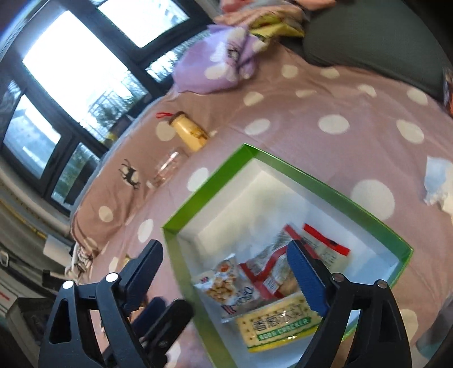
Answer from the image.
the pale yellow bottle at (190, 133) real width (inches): 2.6
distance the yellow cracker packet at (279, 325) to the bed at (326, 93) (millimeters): 507
